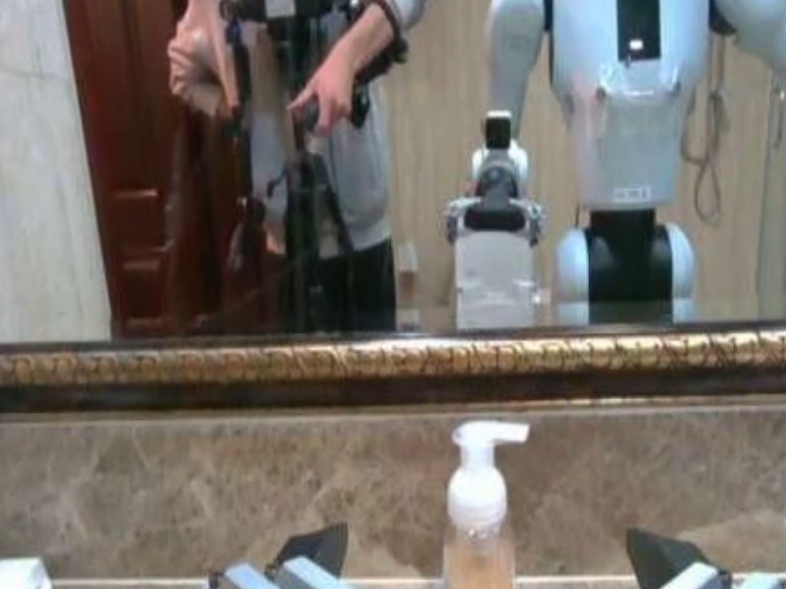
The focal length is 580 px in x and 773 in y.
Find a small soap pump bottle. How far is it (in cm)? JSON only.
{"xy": [480, 544], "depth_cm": 39.2}
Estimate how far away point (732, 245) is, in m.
2.652
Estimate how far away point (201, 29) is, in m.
1.456
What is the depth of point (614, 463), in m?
0.492
